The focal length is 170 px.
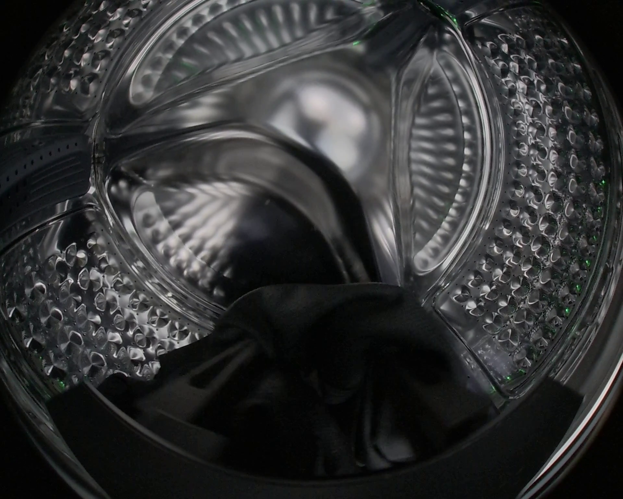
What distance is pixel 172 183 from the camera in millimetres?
120

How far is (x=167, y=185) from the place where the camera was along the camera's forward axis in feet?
0.391
